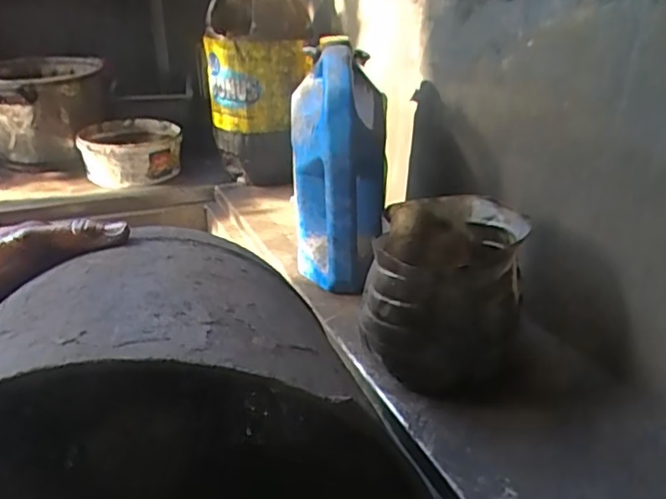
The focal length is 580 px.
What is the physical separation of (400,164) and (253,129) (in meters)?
0.30

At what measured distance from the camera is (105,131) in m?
1.22

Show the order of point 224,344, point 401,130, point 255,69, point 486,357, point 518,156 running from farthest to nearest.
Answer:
point 255,69 > point 401,130 > point 518,156 > point 486,357 > point 224,344

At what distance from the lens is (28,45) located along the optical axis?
142.0 centimetres

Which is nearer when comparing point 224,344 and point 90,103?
point 224,344

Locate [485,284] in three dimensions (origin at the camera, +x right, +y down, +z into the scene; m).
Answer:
(0.144, 0.033, 0.550)

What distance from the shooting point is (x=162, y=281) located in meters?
0.35

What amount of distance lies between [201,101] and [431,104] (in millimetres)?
646

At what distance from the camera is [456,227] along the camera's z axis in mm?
672

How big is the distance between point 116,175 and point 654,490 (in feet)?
3.30

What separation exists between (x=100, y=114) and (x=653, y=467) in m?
1.17

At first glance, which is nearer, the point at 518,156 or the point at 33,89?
the point at 518,156

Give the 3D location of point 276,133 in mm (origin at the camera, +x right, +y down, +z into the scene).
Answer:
(-103, -209, 1055)

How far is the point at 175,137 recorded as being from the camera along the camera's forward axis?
118.9 cm

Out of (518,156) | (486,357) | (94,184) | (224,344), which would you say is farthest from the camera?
(94,184)

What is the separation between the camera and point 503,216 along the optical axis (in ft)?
2.12

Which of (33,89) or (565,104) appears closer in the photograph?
(565,104)

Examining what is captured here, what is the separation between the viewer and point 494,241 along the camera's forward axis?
658 millimetres

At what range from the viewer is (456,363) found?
0.58 metres

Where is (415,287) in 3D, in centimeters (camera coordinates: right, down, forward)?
(7.7, 3.5, 54.4)

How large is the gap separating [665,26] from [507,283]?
0.882 feet

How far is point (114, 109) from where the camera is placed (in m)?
1.36

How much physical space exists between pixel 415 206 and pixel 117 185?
27.87 inches
